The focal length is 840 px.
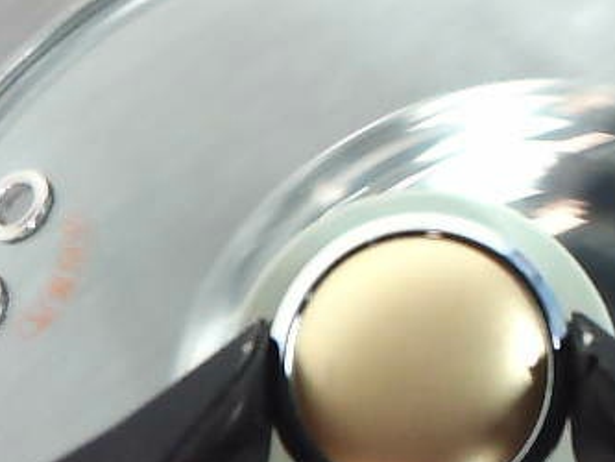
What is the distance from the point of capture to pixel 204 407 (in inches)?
4.04

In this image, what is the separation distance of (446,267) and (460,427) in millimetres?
21

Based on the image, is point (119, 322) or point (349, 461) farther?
point (119, 322)

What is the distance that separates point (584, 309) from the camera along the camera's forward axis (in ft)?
0.414

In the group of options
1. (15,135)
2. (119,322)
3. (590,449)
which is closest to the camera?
(590,449)

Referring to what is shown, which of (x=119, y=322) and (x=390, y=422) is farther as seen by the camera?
(x=119, y=322)

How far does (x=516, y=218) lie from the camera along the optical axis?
12.7cm

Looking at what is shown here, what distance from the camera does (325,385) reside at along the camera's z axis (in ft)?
0.378

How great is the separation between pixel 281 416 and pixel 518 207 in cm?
11.7

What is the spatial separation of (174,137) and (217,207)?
0.045 meters

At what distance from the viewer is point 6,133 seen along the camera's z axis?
0.648 ft

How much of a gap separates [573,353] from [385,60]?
1.135 ft

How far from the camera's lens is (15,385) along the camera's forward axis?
0.453 metres

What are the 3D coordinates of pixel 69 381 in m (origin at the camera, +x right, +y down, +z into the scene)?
(-0.118, 0.075, 0.451)

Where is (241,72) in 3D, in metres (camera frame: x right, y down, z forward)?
(-0.036, -0.086, 0.460)

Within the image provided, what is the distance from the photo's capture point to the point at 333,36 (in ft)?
1.483

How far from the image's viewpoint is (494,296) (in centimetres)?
11.4

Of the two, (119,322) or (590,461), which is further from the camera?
(119,322)

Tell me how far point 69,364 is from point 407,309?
367 millimetres

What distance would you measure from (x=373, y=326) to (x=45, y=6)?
18.15 inches

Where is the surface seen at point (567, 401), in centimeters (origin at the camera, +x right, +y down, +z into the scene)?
(3.6, 2.4, 11.6)

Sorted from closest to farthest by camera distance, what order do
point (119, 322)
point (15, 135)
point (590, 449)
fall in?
1. point (590, 449)
2. point (15, 135)
3. point (119, 322)

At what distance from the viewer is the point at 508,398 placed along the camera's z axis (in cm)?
11.1
